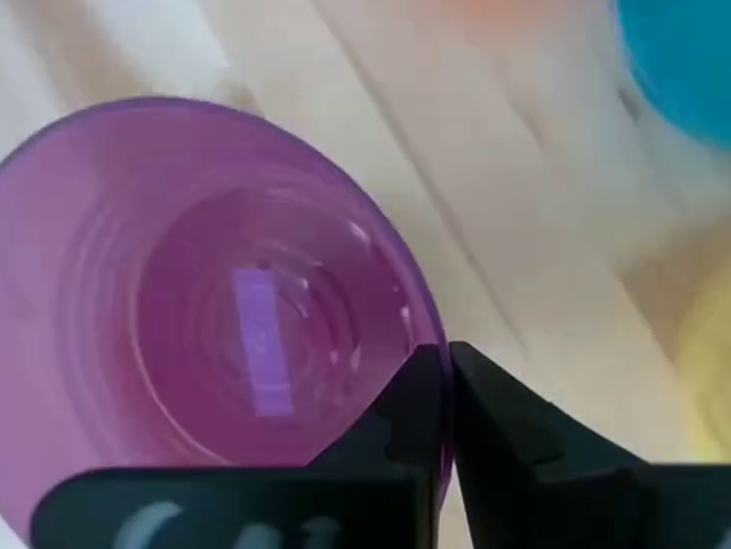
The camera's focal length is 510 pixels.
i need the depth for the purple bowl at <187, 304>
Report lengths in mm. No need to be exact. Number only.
139
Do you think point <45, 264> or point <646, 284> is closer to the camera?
point <45, 264>
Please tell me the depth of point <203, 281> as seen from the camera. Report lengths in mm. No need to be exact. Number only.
138
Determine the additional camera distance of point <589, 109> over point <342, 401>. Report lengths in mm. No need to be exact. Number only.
38
